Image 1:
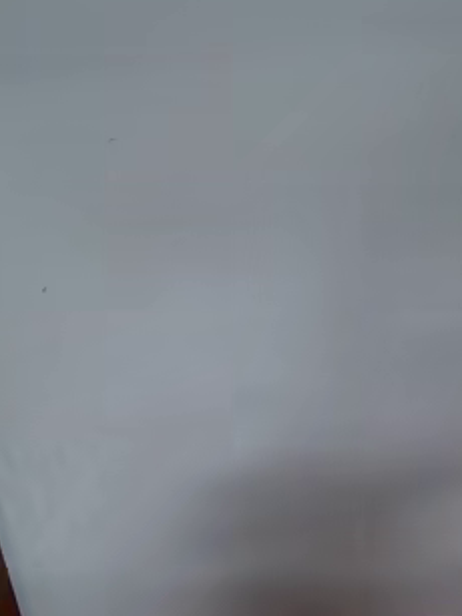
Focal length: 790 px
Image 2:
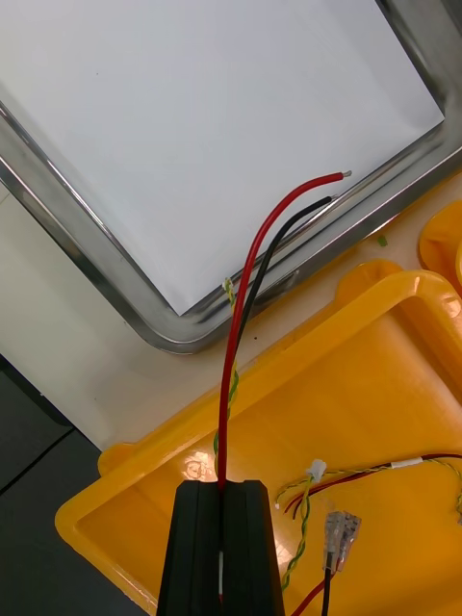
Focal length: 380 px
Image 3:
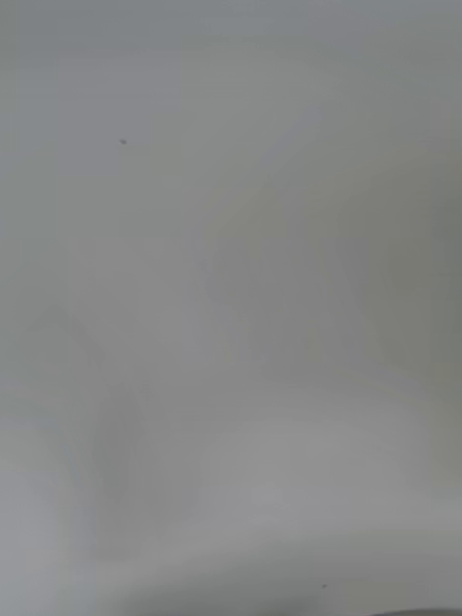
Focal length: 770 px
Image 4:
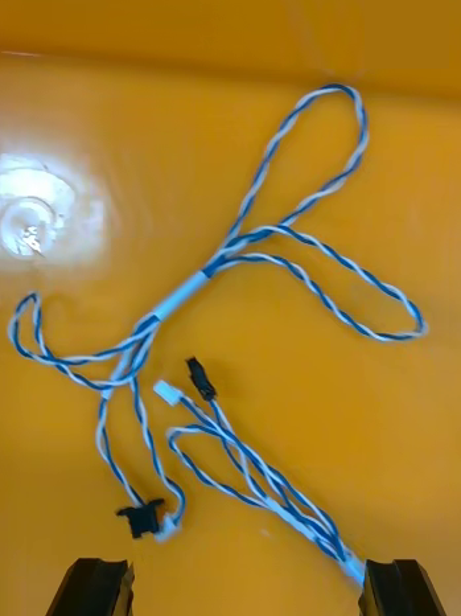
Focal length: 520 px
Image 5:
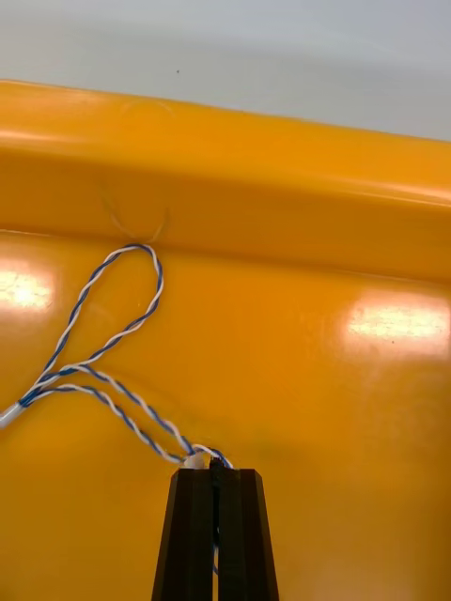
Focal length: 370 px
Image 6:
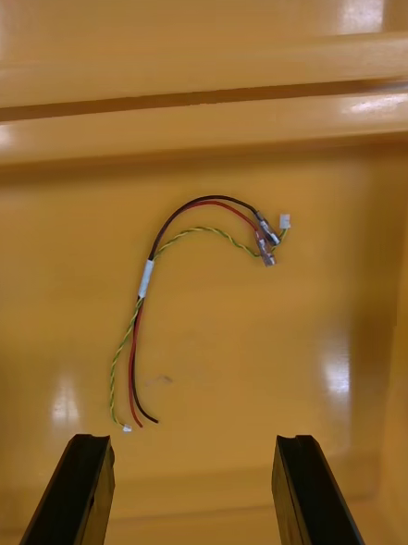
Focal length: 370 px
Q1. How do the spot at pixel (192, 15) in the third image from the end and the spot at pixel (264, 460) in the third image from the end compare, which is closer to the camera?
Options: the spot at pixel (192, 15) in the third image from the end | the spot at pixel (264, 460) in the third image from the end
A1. the spot at pixel (192, 15) in the third image from the end

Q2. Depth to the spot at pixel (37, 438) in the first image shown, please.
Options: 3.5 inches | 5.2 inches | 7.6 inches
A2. 5.2 inches

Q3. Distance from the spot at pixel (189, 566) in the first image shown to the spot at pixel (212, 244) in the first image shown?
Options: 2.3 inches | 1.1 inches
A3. 2.3 inches

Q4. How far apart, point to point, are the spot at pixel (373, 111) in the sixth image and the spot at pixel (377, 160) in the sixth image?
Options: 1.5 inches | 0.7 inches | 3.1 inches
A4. 3.1 inches

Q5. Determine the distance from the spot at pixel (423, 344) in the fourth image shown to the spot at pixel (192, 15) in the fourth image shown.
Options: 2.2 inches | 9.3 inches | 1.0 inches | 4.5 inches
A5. 4.5 inches

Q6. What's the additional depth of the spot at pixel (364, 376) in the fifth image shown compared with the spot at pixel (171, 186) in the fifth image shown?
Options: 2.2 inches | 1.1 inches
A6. 2.2 inches

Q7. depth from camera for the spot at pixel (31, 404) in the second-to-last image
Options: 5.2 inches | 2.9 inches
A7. 5.2 inches

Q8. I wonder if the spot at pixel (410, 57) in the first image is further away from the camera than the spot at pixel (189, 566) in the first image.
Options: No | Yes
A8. No

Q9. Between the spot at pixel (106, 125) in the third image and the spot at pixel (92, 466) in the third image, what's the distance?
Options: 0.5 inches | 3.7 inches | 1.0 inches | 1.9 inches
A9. 1.9 inches

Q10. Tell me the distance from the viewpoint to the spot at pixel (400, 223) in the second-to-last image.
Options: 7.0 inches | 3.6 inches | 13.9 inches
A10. 3.6 inches

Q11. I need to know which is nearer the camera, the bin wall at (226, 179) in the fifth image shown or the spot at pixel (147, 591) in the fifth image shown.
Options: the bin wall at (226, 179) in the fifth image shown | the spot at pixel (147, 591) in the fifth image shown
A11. the bin wall at (226, 179) in the fifth image shown

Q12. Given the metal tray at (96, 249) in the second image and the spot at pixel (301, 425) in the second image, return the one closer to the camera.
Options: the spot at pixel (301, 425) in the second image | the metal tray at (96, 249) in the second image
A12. the metal tray at (96, 249) in the second image

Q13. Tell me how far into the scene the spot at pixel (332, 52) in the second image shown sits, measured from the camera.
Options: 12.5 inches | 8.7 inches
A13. 8.7 inches

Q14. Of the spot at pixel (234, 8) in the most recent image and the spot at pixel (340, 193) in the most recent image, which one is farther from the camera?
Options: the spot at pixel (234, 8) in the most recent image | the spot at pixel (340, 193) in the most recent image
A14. the spot at pixel (340, 193) in the most recent image

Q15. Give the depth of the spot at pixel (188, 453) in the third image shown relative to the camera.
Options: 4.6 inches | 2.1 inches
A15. 4.6 inches

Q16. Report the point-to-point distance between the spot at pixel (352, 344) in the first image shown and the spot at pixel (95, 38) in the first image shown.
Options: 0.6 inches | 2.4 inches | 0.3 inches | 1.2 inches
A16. 2.4 inches

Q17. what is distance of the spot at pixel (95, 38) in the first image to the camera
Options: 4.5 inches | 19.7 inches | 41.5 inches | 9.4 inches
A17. 4.5 inches

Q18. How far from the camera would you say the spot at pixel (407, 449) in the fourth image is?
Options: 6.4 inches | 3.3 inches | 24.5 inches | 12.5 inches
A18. 6.4 inches

